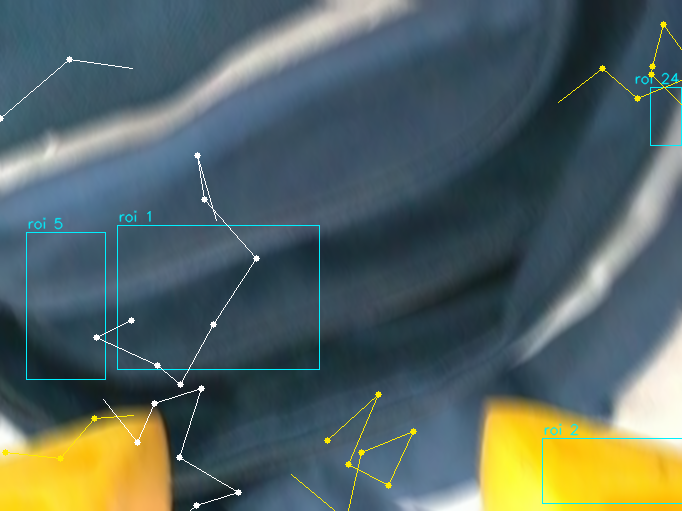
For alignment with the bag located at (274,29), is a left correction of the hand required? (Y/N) Y
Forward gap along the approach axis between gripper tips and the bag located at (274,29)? Approx. 155 millimeters
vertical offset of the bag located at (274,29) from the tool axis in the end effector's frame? Up: 6 millimeters
